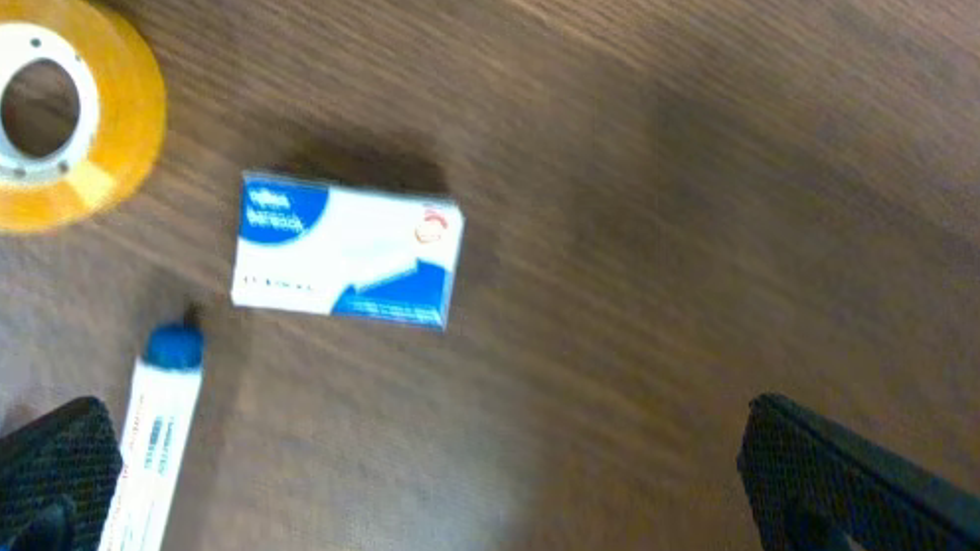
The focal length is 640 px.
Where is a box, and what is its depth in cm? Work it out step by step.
Pixel: (346, 251)
Edges: (237, 237), (455, 262)
Size in pixels = sqrt((455 - 237)^2 + (262 - 237)^2) = 219 px
Actual size: about 5.2 cm
Distance from the camera = focal length * actual size / size in pixels = 640 * 5.2 / 219 = 15.2 cm
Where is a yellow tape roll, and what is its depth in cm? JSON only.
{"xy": [8, 22], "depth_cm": 13.9}
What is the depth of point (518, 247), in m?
0.17
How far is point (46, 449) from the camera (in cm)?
7.8
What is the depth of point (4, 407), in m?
0.17
